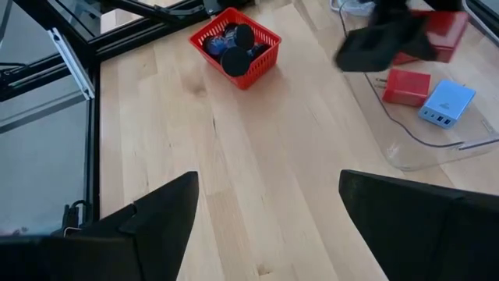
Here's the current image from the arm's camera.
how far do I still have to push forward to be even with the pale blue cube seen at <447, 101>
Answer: Still 254 millimeters.
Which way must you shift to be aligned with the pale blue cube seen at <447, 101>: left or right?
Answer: The answer is right.
